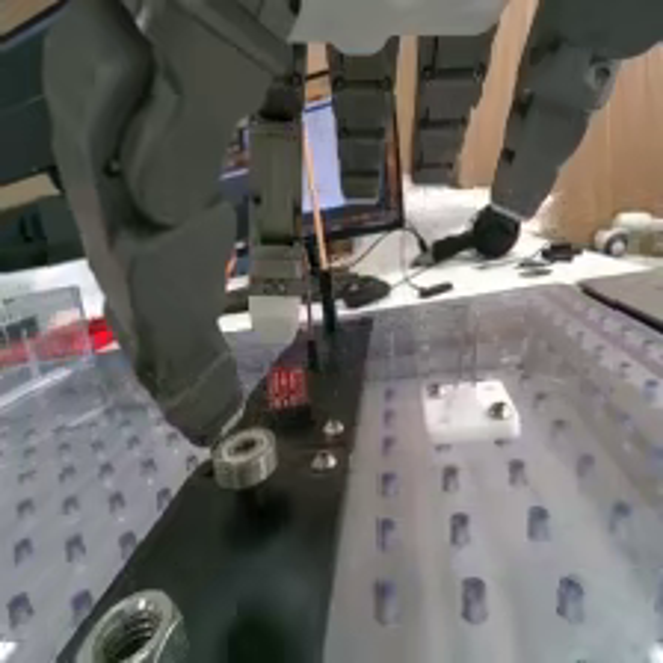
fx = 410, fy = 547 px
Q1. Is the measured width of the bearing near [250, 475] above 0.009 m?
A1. yep

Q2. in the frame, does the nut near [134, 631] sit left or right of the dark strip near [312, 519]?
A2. left

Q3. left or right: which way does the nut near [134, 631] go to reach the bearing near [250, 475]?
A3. right

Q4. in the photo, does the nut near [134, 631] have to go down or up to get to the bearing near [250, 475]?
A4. up

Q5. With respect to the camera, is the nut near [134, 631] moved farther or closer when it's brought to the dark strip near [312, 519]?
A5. farther

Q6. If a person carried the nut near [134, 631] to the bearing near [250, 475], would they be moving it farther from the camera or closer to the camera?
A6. farther

